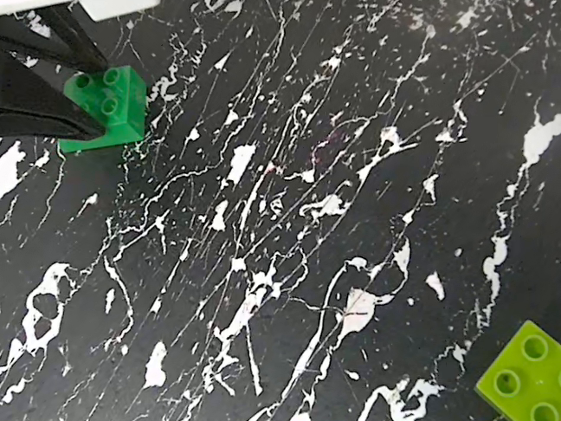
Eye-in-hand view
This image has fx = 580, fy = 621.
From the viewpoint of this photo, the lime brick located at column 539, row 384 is twenty-one centimetres away.
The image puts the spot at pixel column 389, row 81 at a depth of twenty-nine centimetres.
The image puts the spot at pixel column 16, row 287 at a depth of thirty-one centimetres.
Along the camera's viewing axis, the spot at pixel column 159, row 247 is thirty centimetres out.
